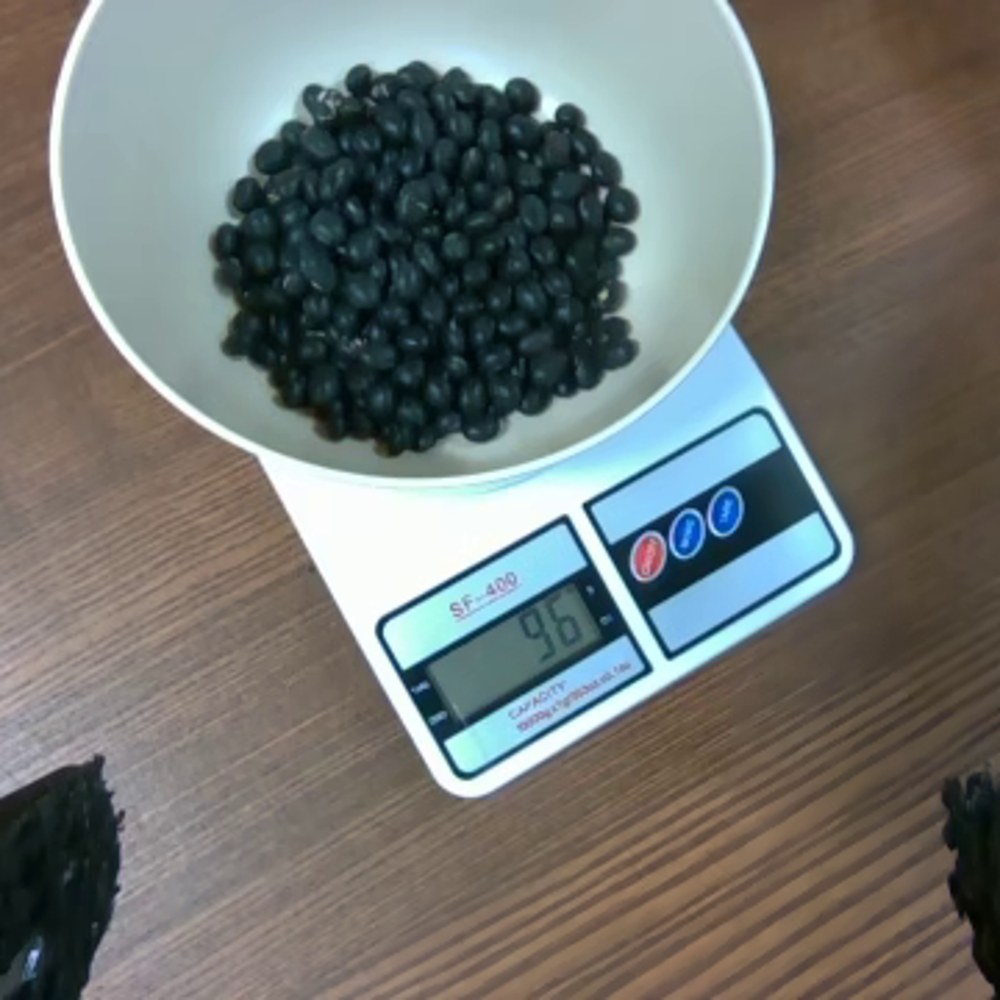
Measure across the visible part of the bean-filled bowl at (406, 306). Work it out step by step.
Physical span ≈ 15.8 cm
Opposite edges: (65, 244), (759, 244)
Span in pixels = 759 − 65 = 694 px
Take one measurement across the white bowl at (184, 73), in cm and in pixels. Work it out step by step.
Physical span ≈ 15.8 cm
Opposite edges: (65, 243), (762, 243)
Span in pixels = 762 − 65 = 697 px
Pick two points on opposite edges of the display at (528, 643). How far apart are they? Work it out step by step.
Physical span ≈ 5.1 cm
Opposite edges: (443, 693), (587, 610)
Span in pixels = √((587 − 443)² + (693 − 610)²) = 166 px
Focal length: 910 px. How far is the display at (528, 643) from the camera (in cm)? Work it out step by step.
Depth = focal length × physical span ÷ span in pixels = 910 × 5.1 ÷ 166 = 28.0 cm
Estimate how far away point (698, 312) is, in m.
0.229
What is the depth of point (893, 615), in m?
0.307
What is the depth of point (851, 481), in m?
0.313
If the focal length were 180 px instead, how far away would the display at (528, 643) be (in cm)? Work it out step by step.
Depth = focal length × physical span ÷ span in pixels = 180 × 5.1 ÷ 166 = 5.5 cm
